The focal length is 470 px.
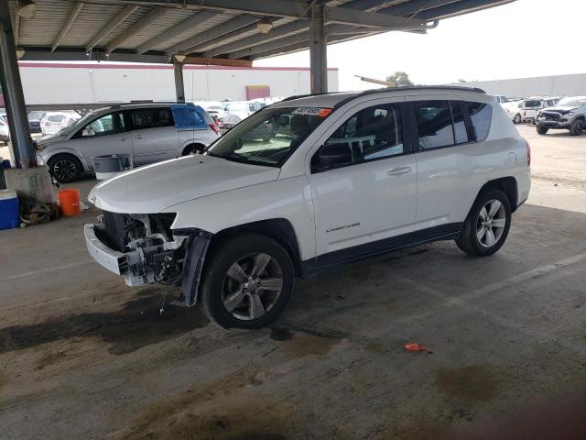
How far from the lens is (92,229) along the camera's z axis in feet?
14.1

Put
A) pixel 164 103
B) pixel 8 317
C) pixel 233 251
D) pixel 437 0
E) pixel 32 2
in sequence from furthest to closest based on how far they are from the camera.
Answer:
pixel 164 103 → pixel 437 0 → pixel 32 2 → pixel 8 317 → pixel 233 251

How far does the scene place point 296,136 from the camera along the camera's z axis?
417 cm

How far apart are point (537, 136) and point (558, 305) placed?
67.7ft

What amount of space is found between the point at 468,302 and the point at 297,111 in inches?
95.5

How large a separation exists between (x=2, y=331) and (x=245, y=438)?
8.69ft

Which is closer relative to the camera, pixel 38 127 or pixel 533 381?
pixel 533 381

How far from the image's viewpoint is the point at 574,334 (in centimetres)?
378

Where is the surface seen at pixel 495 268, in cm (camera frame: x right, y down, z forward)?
(225, 53, 524)

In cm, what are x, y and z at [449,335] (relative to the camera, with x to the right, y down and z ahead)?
(126, 93, 381)

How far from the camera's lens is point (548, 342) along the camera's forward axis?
3.67m

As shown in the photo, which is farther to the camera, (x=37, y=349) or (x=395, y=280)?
(x=395, y=280)

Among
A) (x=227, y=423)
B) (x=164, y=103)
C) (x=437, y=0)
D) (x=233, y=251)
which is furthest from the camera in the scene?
(x=164, y=103)

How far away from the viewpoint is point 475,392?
3.07 metres

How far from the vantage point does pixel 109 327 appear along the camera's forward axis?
411 centimetres

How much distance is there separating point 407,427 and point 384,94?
117 inches

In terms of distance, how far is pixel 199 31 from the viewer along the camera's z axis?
43.6ft

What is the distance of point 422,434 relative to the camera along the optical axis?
2.70m

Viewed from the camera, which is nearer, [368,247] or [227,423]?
[227,423]

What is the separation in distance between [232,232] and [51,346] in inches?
68.3

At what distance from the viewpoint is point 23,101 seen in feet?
27.7

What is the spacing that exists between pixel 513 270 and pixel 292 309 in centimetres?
255

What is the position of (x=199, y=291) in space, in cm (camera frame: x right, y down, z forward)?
(-73, 55, 367)
